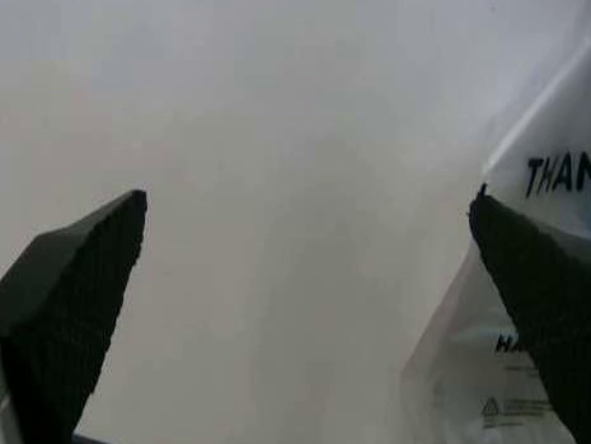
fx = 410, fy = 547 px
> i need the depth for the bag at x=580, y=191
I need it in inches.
17.1 inches
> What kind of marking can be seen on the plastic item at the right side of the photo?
It has black printed capital letters, with smaller print and a small triangle symbol lower down.
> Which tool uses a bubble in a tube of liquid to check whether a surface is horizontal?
A spirit level
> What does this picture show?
Two dark gripper fingers reach in from the left and right over a plain pale surface, with a translucent white plastic bag with black printing at the right edge.
